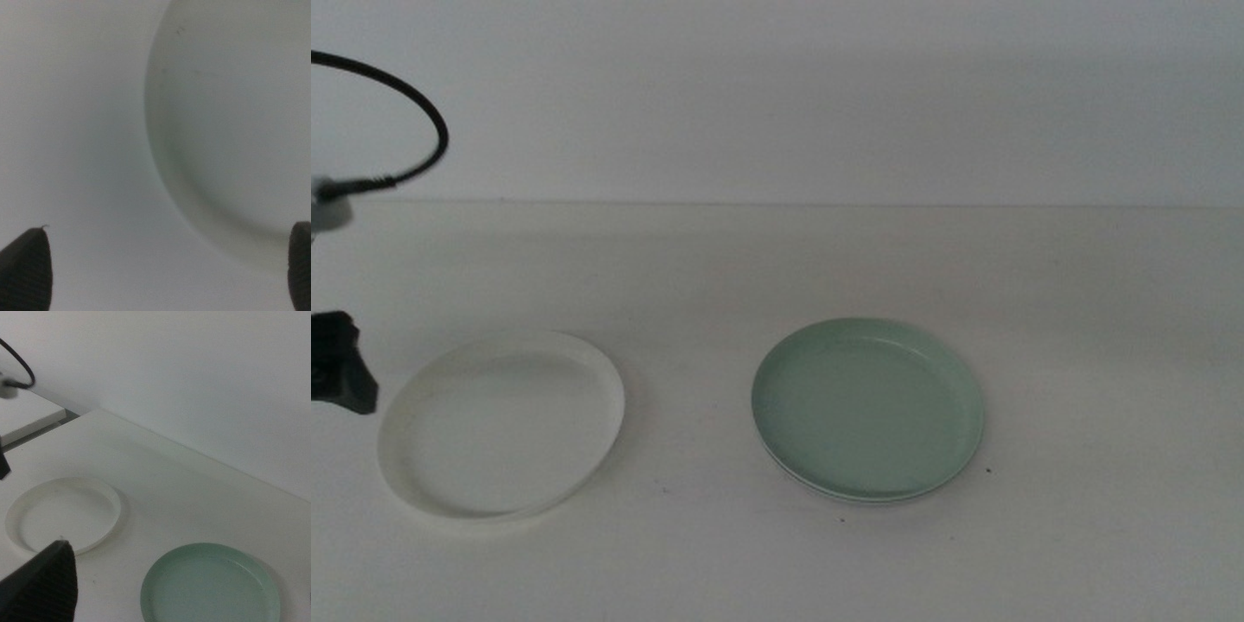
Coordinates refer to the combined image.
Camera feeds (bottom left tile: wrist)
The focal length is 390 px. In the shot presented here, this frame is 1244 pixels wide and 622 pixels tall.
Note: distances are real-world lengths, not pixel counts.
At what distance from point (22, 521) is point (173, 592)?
11.18 inches

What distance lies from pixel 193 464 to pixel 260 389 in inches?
8.46

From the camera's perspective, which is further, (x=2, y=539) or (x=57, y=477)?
(x=57, y=477)

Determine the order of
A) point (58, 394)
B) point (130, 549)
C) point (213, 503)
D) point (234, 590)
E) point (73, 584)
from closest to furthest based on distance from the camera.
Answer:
point (73, 584)
point (234, 590)
point (130, 549)
point (213, 503)
point (58, 394)

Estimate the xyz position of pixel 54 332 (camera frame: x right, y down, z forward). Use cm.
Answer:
(-24.6, -32.9, 97.0)

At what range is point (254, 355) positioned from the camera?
25.30 inches

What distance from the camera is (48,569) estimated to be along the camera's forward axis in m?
0.097

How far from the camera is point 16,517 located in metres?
0.659

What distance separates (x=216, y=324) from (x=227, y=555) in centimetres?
38.5

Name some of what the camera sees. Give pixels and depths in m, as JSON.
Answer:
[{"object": "green bowl", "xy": [211, 592], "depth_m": 0.548}, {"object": "white bowl", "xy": [63, 516], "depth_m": 0.669}]

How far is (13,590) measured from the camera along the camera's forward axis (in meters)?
0.087

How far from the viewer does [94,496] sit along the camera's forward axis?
28.03 inches

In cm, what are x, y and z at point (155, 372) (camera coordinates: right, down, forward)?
(0.1, -19.4, 80.9)

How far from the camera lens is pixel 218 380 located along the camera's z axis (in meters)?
0.715

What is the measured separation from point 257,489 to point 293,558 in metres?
0.171

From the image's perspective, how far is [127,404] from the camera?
919mm

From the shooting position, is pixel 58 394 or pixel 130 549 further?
pixel 58 394

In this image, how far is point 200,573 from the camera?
574mm
